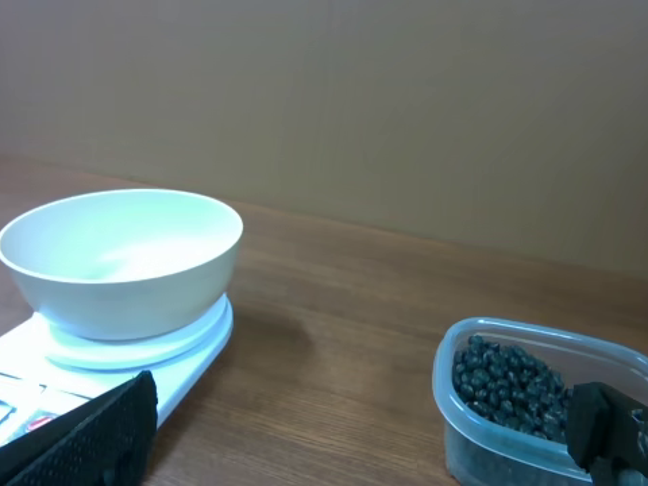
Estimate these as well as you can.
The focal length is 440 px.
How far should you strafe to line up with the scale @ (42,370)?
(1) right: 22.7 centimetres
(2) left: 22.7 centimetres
2
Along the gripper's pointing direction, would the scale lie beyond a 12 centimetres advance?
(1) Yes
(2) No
1
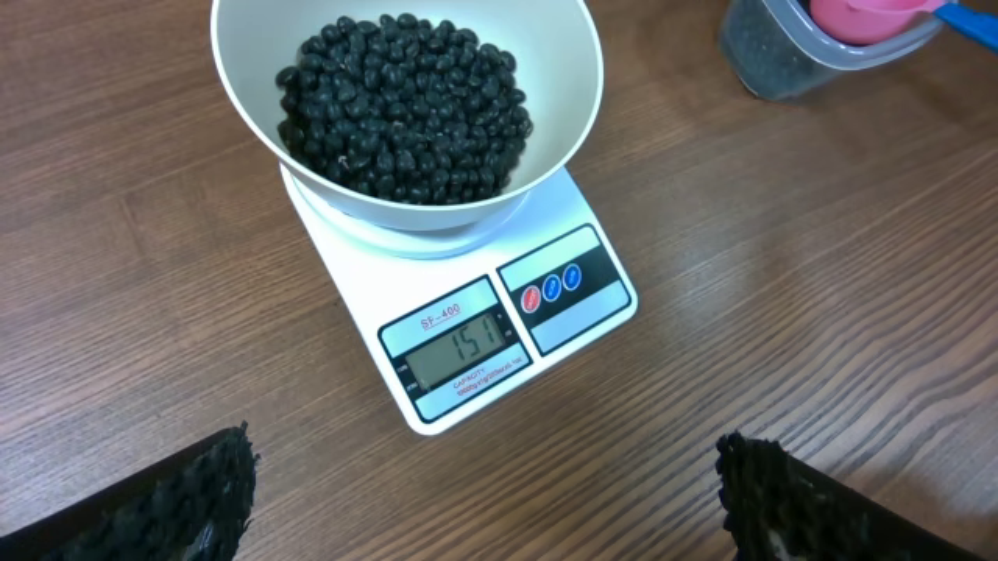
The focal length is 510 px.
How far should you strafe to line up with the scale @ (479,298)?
left: 1.1 centimetres
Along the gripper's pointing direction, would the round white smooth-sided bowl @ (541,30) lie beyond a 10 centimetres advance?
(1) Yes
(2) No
1
